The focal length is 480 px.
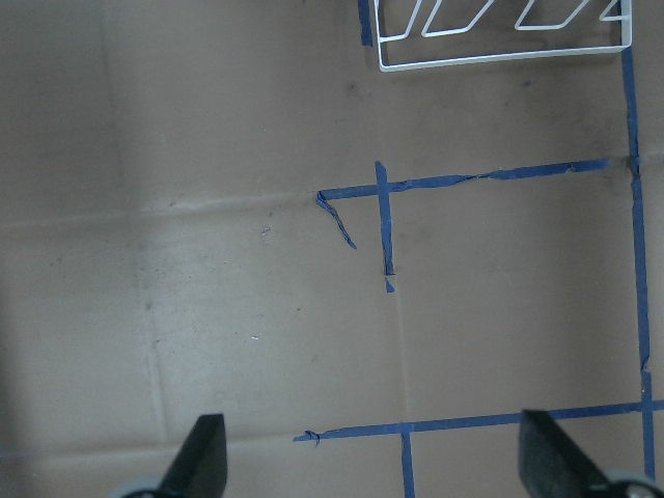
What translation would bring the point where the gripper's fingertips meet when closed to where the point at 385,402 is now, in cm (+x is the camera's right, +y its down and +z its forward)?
(4.0, 9.6, 32.3)

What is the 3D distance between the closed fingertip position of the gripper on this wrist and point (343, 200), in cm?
32.5

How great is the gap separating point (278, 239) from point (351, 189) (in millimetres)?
86

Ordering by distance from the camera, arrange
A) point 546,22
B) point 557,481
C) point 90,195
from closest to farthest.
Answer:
point 557,481
point 546,22
point 90,195

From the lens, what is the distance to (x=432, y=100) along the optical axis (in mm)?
456

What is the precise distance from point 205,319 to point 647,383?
441 millimetres

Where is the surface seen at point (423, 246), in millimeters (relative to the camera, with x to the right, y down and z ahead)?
(87, -3, 469)

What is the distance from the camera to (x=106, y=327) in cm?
48.8

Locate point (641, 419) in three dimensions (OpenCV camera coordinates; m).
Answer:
(0.304, 0.169, 0.474)

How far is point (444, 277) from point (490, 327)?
0.219ft

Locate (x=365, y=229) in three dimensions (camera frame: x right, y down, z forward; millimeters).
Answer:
(31, -19, 469)

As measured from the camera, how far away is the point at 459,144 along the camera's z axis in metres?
0.459

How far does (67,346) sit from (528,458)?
19.02 inches

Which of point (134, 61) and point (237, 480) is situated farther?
point (237, 480)

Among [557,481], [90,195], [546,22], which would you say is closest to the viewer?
[557,481]

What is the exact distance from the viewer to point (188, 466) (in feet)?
0.379

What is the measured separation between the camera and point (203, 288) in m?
0.481

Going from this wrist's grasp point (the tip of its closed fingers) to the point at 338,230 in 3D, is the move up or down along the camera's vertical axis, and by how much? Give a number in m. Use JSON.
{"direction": "up", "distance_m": 0.075}

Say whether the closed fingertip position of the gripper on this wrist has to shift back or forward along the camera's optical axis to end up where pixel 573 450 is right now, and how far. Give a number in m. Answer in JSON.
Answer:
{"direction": "back", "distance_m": 0.042}

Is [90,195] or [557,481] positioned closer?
[557,481]

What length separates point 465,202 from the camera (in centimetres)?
46.4

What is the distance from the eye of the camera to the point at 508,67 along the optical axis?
451mm

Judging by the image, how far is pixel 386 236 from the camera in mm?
469

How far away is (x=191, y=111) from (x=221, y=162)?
56 mm

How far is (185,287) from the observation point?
0.481 m

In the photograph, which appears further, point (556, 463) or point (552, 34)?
point (552, 34)

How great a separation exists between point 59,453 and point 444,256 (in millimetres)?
447
